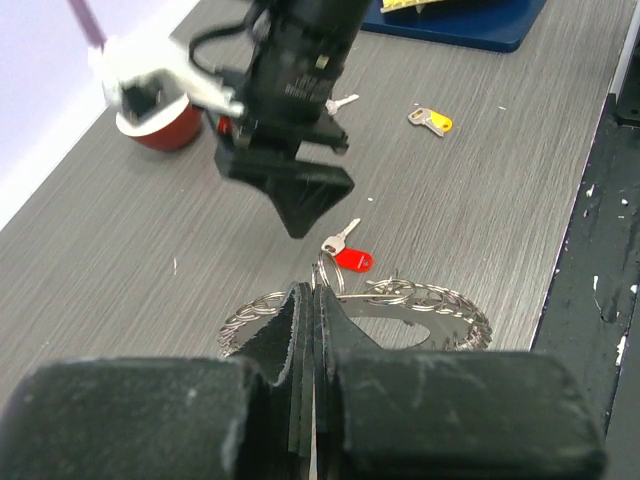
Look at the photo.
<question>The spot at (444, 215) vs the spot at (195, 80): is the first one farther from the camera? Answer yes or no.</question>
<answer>yes</answer>
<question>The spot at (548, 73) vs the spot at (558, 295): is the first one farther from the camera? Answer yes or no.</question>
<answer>yes</answer>
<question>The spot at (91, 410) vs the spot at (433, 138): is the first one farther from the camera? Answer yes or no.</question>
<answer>no</answer>
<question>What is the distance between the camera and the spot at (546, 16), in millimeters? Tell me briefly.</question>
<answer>494 mm or so.</answer>
